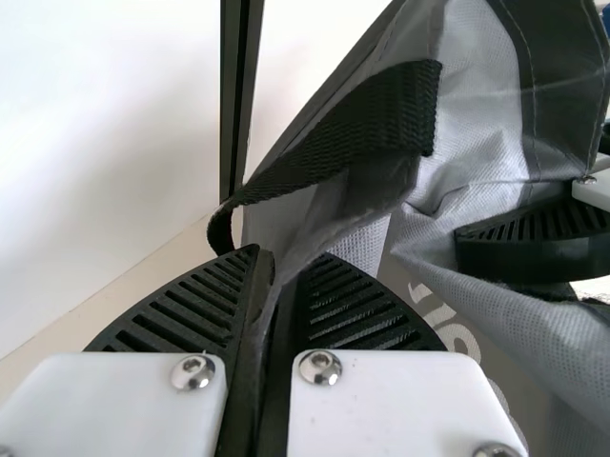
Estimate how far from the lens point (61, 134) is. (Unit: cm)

22.1 cm.

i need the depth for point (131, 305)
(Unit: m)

0.378 m.

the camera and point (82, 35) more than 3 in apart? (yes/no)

Yes.

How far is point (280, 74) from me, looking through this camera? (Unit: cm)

35.8 cm.

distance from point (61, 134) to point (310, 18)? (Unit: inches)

9.0 in.

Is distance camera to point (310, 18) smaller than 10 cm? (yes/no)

No.

